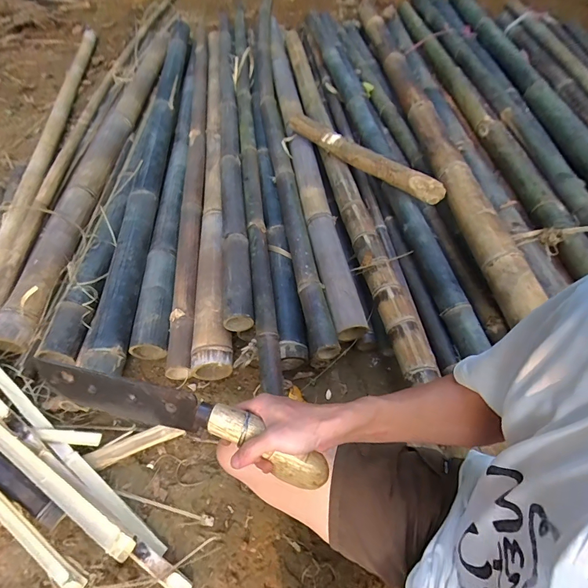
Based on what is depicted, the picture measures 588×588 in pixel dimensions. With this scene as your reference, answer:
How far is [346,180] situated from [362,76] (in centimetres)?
94.2

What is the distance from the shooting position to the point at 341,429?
38.9 centimetres

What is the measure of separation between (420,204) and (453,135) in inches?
11.85

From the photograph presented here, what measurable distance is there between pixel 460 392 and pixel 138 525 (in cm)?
67.1

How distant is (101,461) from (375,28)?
2532 mm

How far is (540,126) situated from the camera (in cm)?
121.9

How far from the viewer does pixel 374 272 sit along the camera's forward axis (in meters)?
0.930

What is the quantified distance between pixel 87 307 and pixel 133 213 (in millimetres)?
329

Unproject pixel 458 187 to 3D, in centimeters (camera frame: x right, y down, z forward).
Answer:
(48.7, -31.4, 103.9)

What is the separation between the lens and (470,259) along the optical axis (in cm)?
97.9

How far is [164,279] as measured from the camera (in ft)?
3.297

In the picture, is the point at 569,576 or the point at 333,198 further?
the point at 333,198

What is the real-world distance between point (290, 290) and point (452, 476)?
58.4cm

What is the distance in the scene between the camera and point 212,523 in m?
0.710

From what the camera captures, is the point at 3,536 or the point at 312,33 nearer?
the point at 3,536

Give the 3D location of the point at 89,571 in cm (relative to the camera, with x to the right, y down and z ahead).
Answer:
(-39.1, 52.9, 67.1)

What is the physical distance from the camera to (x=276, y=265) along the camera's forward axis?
1.004 metres

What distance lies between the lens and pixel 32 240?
44.32 inches

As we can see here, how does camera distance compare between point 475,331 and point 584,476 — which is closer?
point 584,476

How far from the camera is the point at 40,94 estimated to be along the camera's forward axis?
188.4 centimetres

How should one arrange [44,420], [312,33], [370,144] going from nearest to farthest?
[44,420], [370,144], [312,33]

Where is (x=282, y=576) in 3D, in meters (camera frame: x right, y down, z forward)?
(-0.021, 0.531, 0.661)

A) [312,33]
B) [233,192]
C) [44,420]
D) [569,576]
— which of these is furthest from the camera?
[312,33]
